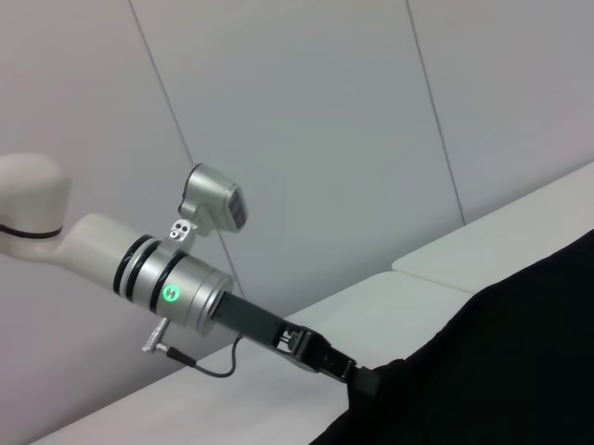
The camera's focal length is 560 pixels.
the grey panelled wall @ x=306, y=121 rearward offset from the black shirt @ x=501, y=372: 32.3cm.
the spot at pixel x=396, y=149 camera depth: 88.0cm.
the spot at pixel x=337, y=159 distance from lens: 84.6cm.
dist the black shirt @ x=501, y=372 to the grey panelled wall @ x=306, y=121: 45.8cm.
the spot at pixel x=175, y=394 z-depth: 67.7cm.
